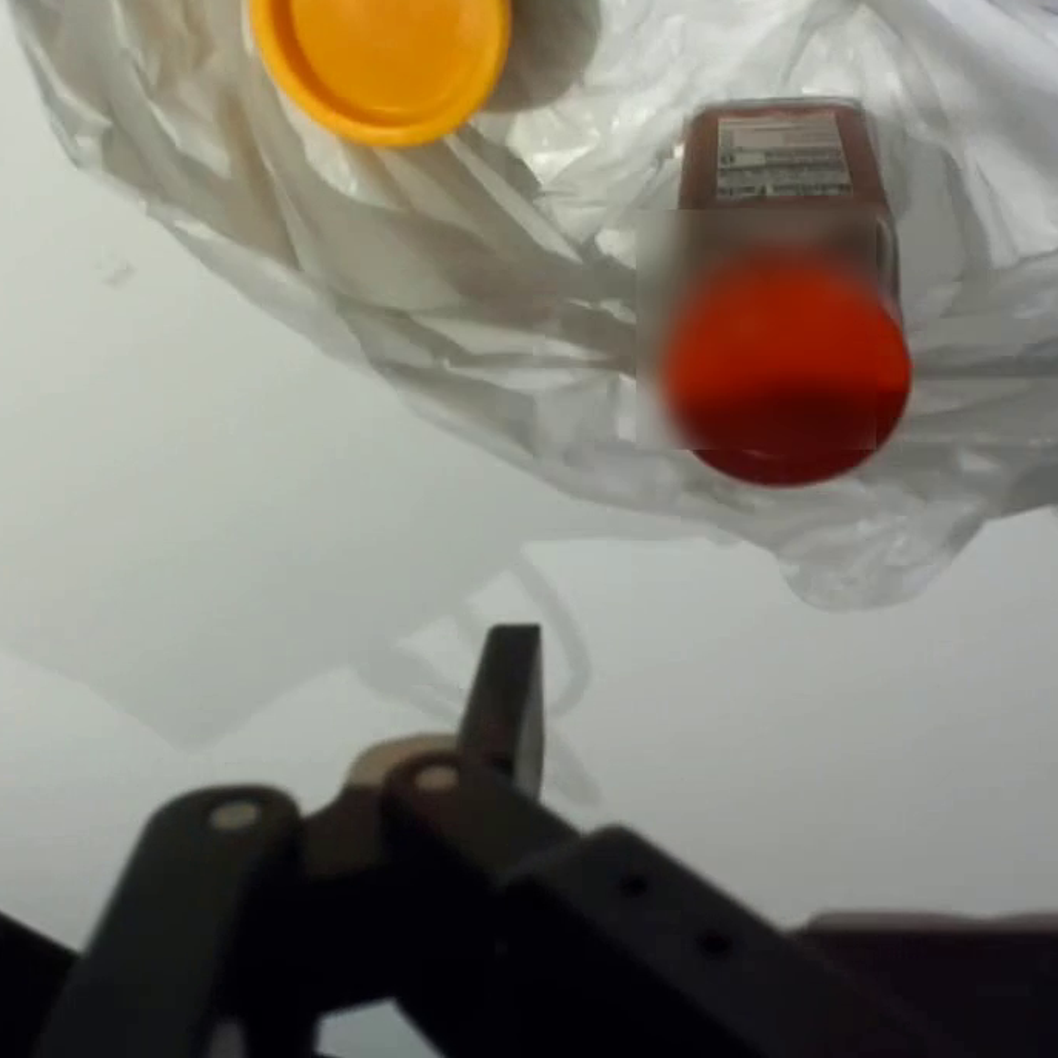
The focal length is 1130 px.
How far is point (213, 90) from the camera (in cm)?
22.8
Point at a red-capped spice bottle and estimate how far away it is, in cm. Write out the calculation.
Pixel: (786, 362)
Edges: (676, 292), (898, 292)
Size in pixels = 898 - 676 = 222 px
Real size ≈ 3.9 cm
Depth = focal length · real size / size in pixels = 1130 · 3.9 / 222 = 19.9 cm
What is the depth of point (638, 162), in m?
0.279
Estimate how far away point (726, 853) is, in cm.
45.9
